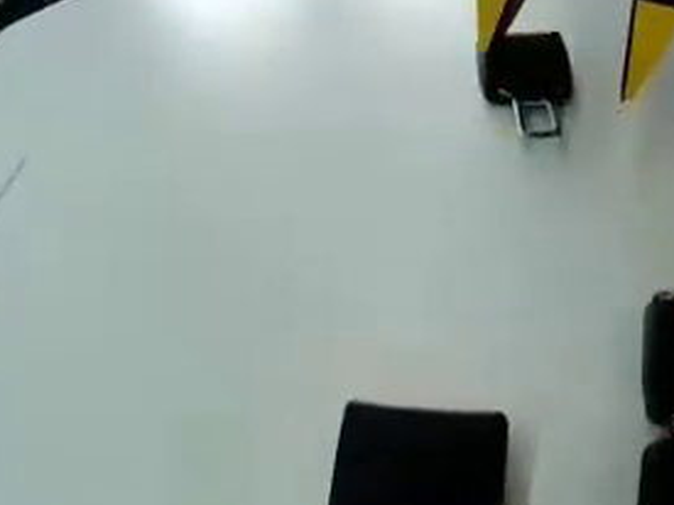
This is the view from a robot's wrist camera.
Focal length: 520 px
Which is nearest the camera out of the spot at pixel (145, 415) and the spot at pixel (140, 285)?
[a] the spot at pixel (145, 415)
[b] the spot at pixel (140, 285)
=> a
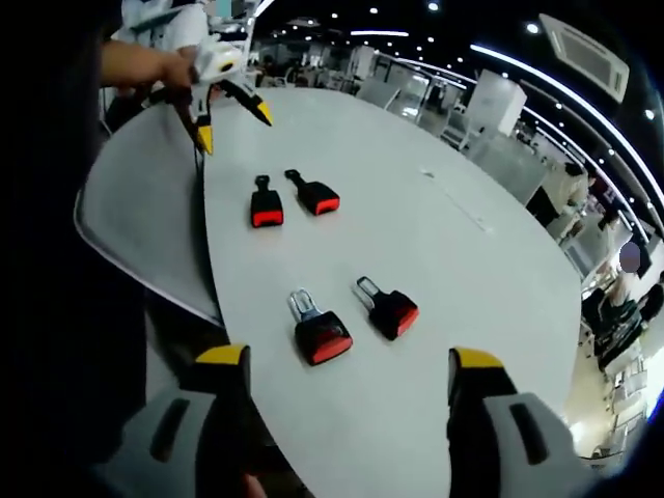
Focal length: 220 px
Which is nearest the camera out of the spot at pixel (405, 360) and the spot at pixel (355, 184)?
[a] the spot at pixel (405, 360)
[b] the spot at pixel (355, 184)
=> a
